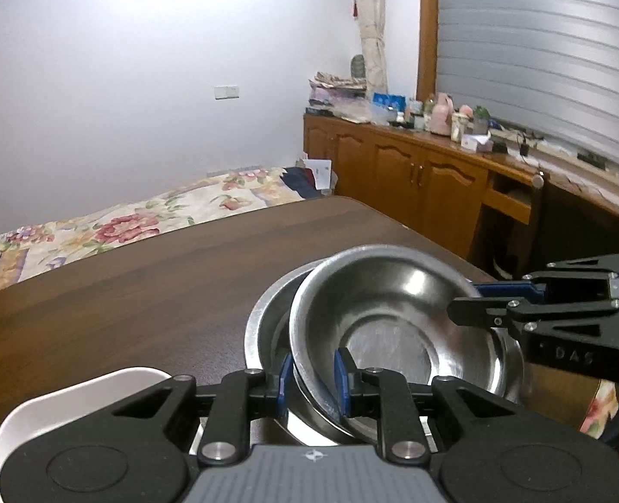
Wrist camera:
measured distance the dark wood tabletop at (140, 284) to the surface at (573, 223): 81.1 cm.
